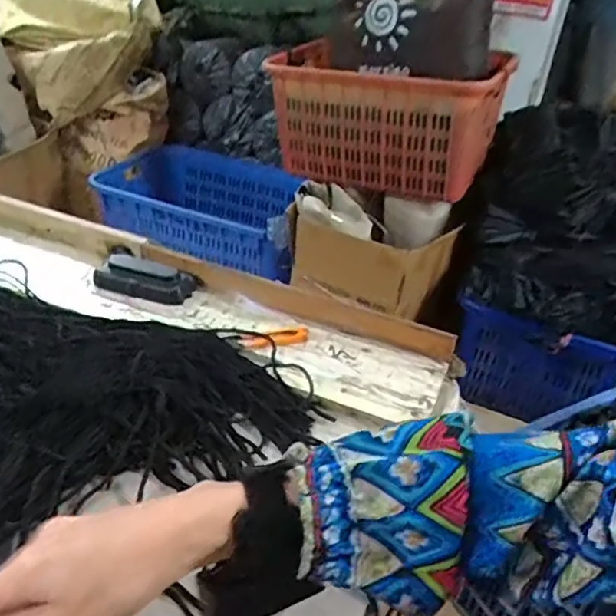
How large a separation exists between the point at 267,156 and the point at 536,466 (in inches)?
69.38

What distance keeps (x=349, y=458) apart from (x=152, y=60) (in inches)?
72.21

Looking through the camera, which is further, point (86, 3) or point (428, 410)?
point (86, 3)

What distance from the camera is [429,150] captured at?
1.377m

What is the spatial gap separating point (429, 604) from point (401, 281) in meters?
1.158

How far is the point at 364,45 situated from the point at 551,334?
32.31 inches

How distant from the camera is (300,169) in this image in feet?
5.112

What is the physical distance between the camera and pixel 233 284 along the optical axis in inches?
26.48

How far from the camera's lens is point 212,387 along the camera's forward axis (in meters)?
0.531

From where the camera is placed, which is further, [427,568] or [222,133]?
[222,133]

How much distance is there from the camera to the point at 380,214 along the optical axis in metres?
1.554

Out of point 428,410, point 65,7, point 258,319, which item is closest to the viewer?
point 428,410

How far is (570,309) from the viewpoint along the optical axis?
1403 millimetres

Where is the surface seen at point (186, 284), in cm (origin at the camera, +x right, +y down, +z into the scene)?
(-13.4, -2.5, 65.7)

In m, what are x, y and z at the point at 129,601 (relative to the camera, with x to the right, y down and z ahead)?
(-0.087, 0.142, 0.291)

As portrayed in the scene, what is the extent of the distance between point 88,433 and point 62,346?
0.394 ft

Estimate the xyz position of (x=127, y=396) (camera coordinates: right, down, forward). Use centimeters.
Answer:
(-14.8, 7.2, 49.1)

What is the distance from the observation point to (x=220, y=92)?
75.41 inches

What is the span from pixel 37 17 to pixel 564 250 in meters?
1.585

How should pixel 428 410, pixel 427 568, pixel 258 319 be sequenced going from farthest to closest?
pixel 258 319
pixel 428 410
pixel 427 568

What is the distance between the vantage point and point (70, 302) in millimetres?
638

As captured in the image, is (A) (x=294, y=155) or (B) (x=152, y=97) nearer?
(A) (x=294, y=155)

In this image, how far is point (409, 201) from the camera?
1518mm
